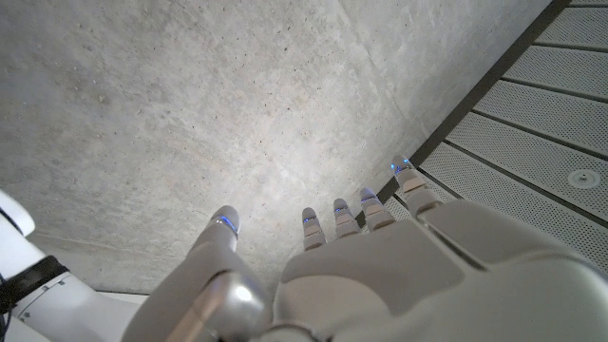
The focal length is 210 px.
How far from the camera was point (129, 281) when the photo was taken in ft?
2.872

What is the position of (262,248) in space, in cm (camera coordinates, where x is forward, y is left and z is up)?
(112.0, 22.5, -32.7)

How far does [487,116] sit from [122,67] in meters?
1.522

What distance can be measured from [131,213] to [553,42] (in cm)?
199.5

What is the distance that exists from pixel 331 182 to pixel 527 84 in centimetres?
105.7

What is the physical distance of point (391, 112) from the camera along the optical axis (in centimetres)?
103.1

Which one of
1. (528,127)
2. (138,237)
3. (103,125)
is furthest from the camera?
(528,127)

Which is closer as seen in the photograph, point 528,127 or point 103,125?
point 103,125

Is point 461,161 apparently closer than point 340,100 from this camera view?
No

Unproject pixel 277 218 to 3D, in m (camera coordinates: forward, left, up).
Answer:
(1.055, 0.136, -0.172)

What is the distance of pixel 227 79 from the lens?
26.25 inches

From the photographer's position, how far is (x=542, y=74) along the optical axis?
1.005 metres

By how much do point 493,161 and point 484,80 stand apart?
47.9 centimetres

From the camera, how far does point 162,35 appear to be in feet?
1.828

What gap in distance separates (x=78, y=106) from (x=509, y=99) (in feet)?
5.559

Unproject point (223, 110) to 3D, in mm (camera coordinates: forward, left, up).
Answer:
(705, 272, 218)

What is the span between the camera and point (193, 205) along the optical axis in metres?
0.823

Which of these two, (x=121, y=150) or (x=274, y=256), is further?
(x=274, y=256)

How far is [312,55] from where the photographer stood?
741 millimetres

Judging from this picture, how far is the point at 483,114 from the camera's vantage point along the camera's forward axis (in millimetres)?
1103

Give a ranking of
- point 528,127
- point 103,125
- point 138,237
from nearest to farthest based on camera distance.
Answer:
point 103,125, point 138,237, point 528,127

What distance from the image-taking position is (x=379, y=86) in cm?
92.8

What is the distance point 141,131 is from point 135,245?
1.409 feet
